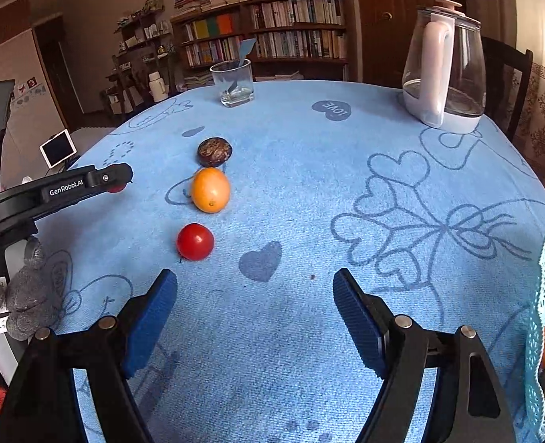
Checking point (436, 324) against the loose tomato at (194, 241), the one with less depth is point (436, 324).
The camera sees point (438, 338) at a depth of 6.8 centimetres.
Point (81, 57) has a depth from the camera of 251.8 centimetres.
